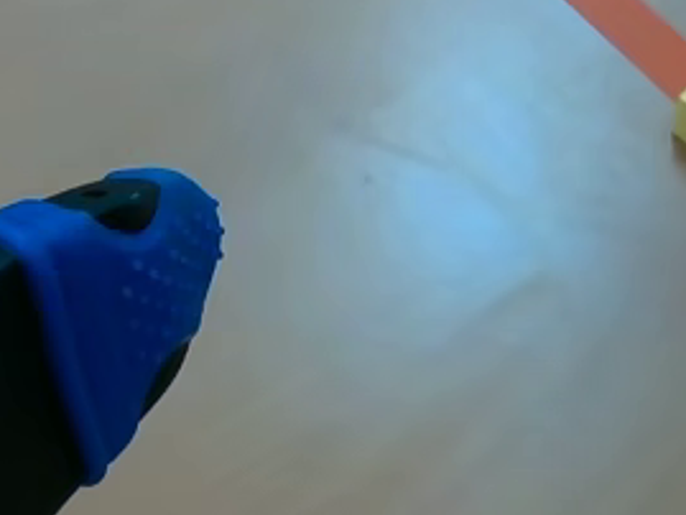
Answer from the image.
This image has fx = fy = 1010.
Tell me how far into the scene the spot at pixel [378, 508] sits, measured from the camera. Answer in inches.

10.2 in

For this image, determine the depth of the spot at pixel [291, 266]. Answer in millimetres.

290 mm

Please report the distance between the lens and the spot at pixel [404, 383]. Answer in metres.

0.272 m

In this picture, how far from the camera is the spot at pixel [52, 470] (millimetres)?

97 mm

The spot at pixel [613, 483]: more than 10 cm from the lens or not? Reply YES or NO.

YES

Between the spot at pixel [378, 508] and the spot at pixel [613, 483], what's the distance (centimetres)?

5.9 cm

